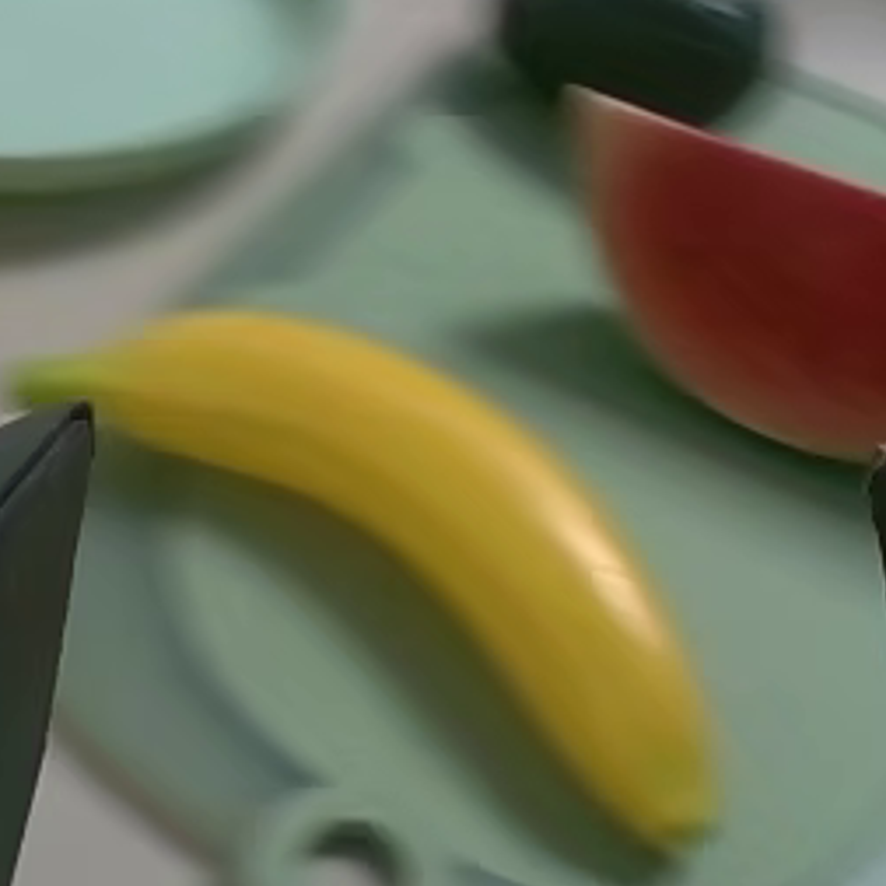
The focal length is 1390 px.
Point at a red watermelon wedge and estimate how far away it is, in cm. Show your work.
Location: (845, 316)
Opposite edges: (804, 445), (884, 199)
Size in the image = √((884 − 804)² + (445 − 199)²) = 259 px
Actual size ≈ 5.7 cm
Distance from the camera = focal length × actual size / size in the image = 1390 × 5.7 / 259 = 30.6 cm
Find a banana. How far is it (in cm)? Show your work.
Location: (292, 404)
Opposite edges: (149, 327), (709, 724)
Size in the image = √((709 − 149)² + (724 − 327)²) = 686 px
Actual size ≈ 13.2 cm
Distance from the camera = focal length × actual size / size in the image = 1390 × 13.2 / 686 = 26.7 cm
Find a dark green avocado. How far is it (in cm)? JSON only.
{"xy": [653, 26], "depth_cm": 39.5}
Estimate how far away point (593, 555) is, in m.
0.253
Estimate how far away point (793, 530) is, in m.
0.303
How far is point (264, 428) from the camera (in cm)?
27.3
